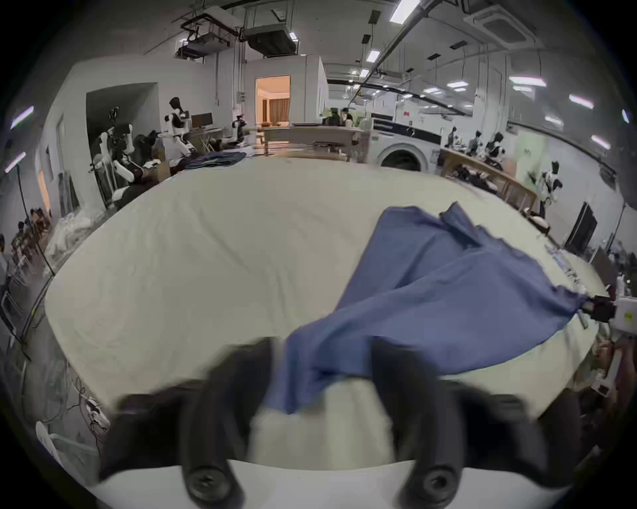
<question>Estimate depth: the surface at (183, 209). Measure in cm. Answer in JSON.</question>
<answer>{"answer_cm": 40.8}</answer>
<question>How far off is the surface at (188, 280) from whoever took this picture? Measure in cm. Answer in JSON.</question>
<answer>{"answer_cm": 23.9}</answer>
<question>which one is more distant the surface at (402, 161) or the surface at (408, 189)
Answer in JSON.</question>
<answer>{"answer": "surface at (402, 161)"}</answer>
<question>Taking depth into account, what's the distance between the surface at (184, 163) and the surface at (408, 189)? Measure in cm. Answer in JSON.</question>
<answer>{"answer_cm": 350.7}</answer>
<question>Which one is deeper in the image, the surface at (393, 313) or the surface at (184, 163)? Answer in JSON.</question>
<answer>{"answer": "surface at (184, 163)"}</answer>
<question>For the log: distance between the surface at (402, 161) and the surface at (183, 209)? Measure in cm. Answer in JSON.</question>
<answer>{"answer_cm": 149.9}</answer>
